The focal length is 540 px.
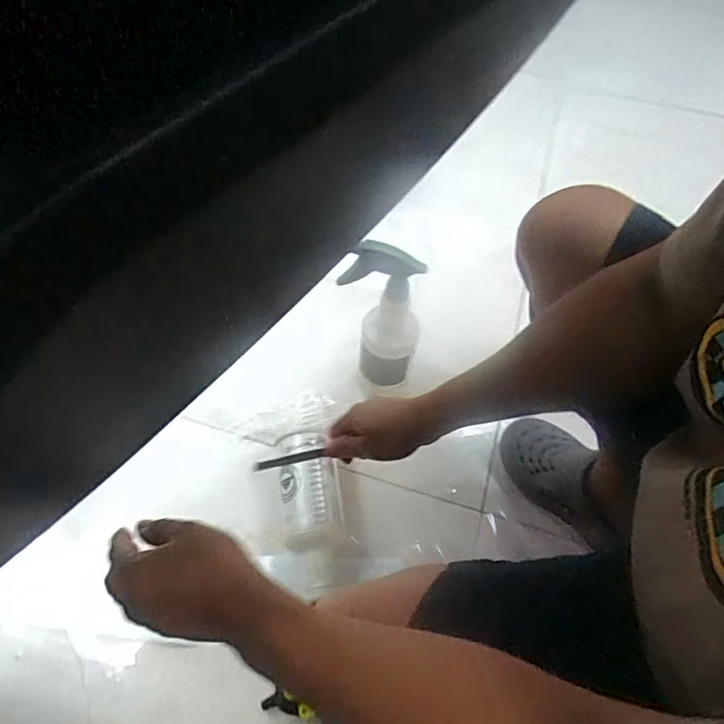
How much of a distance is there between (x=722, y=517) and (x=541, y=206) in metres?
0.345

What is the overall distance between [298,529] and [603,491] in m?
0.388

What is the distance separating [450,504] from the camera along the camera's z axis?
790 mm

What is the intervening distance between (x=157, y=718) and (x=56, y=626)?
0.541ft

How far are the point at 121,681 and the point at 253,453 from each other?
1.045ft

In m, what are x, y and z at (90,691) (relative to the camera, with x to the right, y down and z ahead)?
(-0.325, 0.395, 0.646)

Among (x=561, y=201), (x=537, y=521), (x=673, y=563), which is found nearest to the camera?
(x=673, y=563)

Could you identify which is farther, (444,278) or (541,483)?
(444,278)

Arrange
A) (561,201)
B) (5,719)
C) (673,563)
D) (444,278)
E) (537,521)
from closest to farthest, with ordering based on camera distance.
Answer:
1. (673,563)
2. (561,201)
3. (5,719)
4. (537,521)
5. (444,278)

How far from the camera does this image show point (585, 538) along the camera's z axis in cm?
75.0

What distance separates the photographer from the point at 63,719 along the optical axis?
0.628 m

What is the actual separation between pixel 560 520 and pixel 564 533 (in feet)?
0.060

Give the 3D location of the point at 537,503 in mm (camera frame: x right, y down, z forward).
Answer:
(256, 208, 787)

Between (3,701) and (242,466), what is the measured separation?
0.377m

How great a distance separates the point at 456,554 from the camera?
29.81 inches

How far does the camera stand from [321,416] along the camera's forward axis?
2.751ft

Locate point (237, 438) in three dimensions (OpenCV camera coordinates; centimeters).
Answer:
(-18.5, 11.4, 79.8)

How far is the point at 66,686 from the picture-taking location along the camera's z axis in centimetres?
64.2

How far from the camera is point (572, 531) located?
765 millimetres

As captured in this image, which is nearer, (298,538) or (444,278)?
(298,538)

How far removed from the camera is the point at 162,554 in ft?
1.195

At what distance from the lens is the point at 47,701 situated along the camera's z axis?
632mm

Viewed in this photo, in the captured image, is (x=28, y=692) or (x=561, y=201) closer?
(x=561, y=201)
